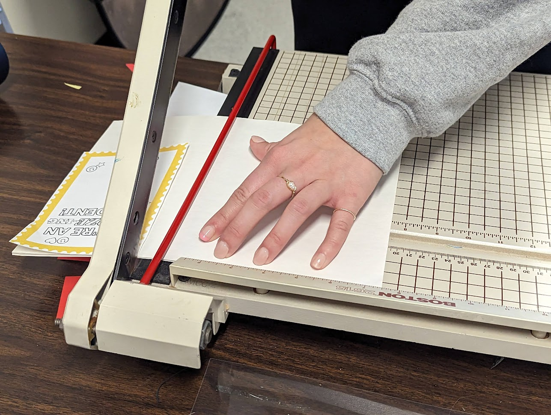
longest extent of the cream plastic housing at (156,322) (cm): 10.0
